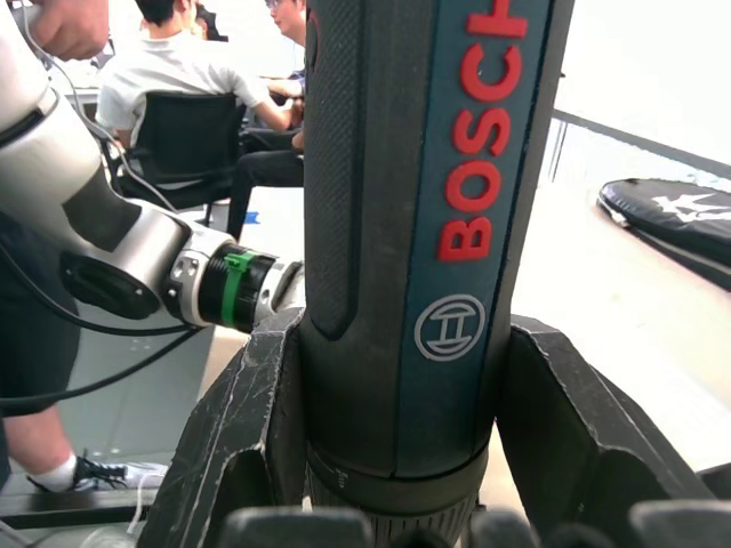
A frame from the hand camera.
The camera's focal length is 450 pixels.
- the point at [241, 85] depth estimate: 147.8 centimetres
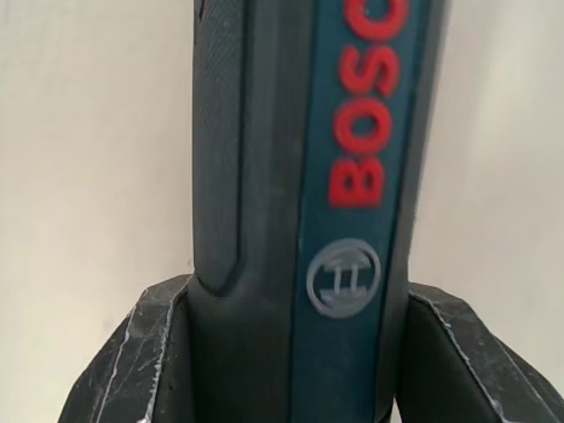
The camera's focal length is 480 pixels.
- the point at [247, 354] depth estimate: 7.0 centimetres
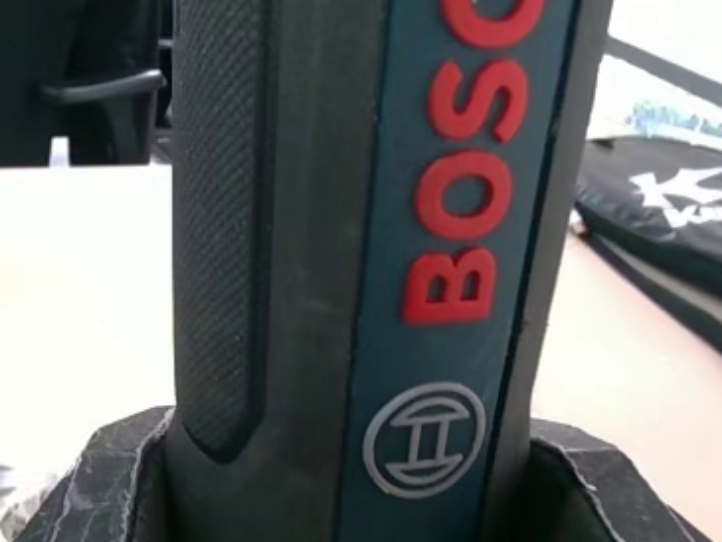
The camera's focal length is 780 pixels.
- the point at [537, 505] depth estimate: 7.9 centimetres
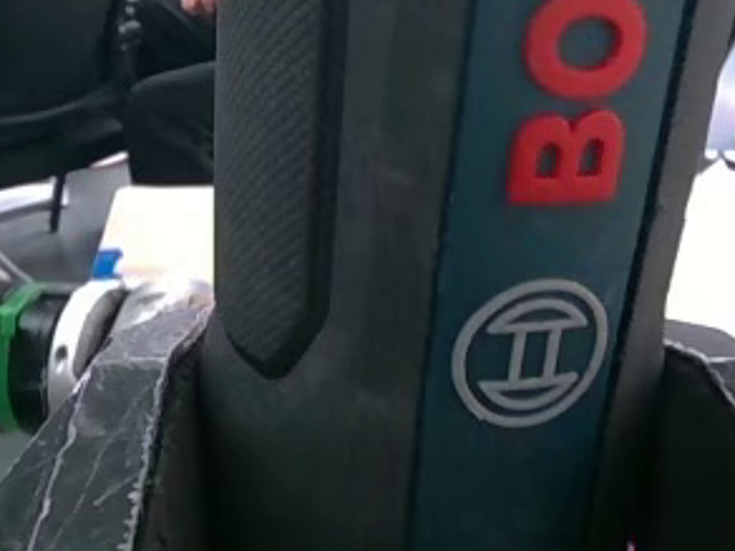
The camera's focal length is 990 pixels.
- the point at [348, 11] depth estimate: 5.9 centimetres
